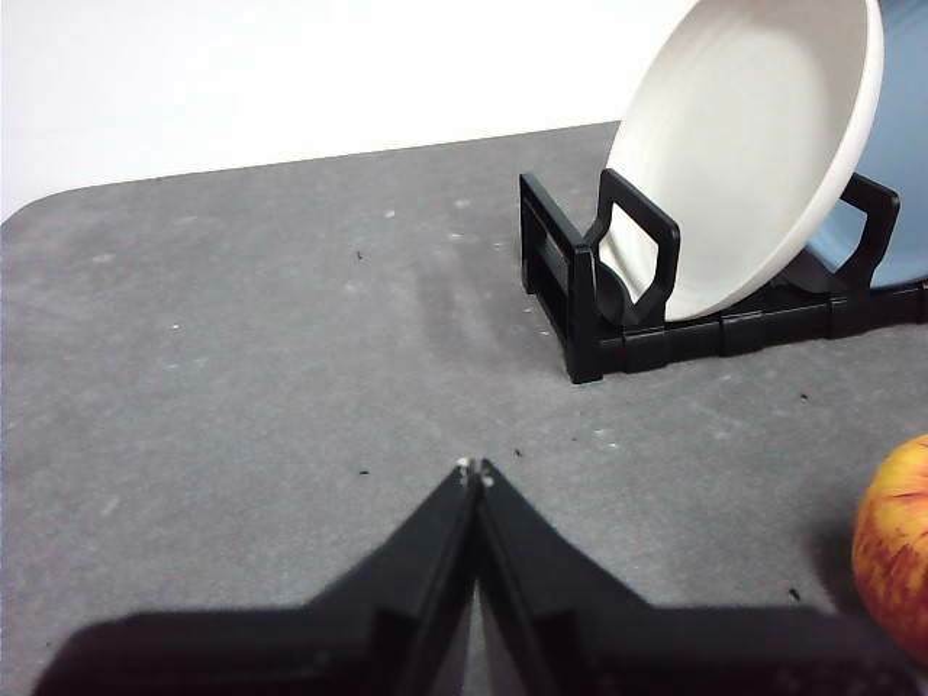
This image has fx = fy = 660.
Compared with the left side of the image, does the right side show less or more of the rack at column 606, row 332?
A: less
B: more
B
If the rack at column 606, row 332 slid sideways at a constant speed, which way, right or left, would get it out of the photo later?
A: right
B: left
B
